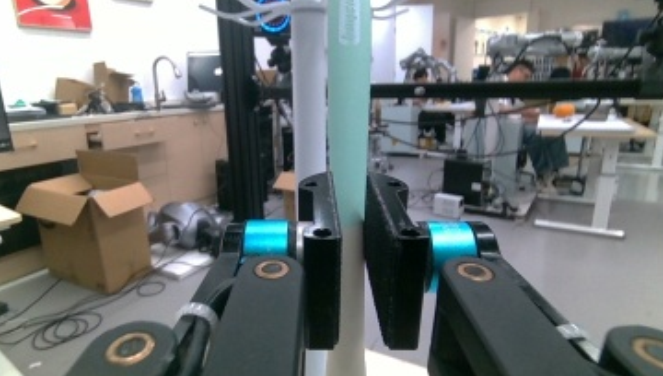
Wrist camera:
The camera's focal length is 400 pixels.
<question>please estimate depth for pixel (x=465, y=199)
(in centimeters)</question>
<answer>307.3 centimeters.</answer>
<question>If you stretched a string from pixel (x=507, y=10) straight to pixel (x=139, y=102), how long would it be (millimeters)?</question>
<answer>4077 millimeters.</answer>
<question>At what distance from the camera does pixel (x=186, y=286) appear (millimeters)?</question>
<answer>1963 millimeters.</answer>
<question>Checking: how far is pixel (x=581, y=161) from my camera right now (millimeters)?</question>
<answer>3618 millimeters.</answer>
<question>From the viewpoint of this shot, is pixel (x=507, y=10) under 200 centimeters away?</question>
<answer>Nope.</answer>
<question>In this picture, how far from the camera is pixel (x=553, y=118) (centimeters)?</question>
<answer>307.2 centimeters.</answer>
